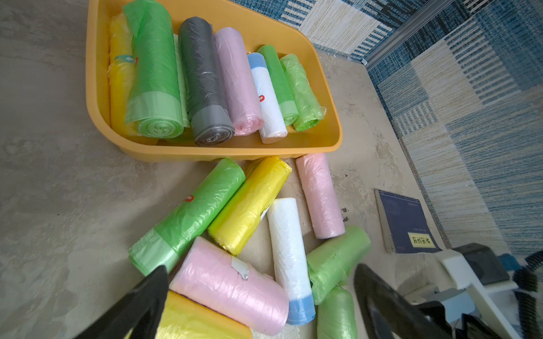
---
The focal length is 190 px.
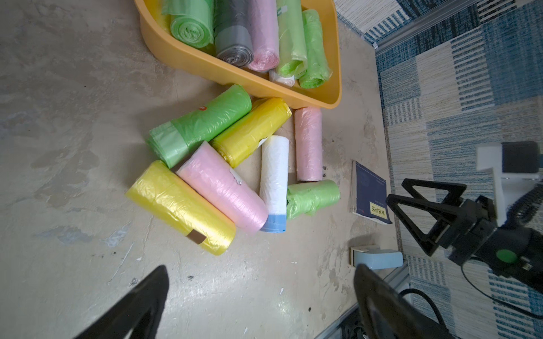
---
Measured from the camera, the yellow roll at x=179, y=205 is 20.7 centimetres away.
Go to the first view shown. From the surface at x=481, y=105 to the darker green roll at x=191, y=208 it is 72.1 centimetres.
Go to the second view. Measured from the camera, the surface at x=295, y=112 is 38.1 centimetres away.
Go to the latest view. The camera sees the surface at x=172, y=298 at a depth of 23.2 centimetres.
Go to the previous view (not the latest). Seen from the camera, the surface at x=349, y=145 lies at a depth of 45.9 centimetres.
